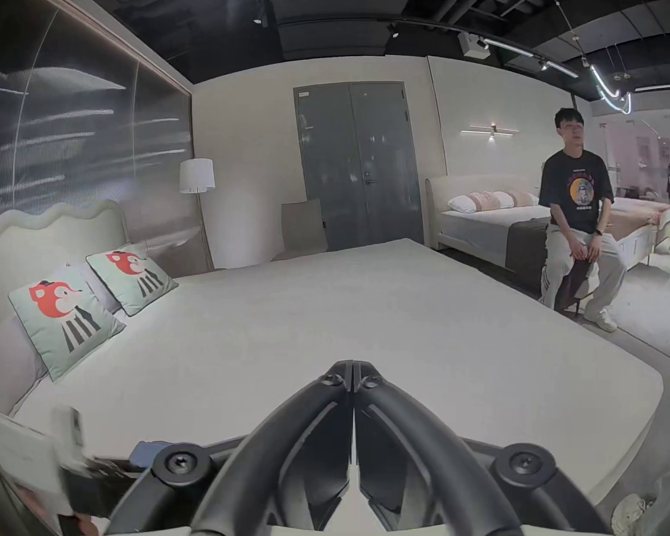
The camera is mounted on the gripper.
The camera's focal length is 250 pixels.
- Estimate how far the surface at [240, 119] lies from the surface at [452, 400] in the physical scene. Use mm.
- 3343 mm
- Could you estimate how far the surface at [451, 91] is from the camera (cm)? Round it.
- 256 cm
